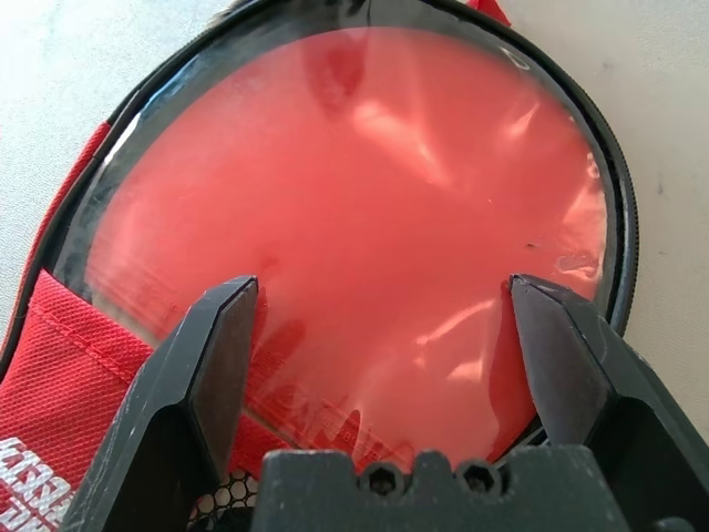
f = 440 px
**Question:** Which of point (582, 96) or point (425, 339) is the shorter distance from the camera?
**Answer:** Point (425, 339)

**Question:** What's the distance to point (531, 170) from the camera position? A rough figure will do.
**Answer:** 6 inches

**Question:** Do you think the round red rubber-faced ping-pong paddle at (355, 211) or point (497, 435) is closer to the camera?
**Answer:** Point (497, 435)

